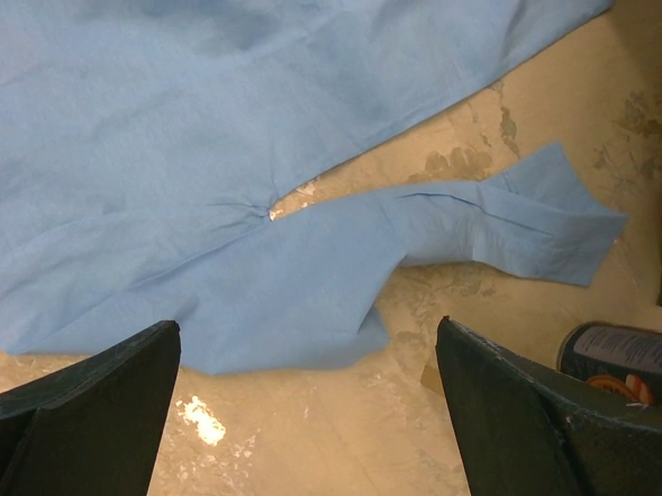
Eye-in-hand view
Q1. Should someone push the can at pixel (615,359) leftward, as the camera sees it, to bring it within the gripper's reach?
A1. yes

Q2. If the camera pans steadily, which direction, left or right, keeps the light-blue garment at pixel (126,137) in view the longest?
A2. left

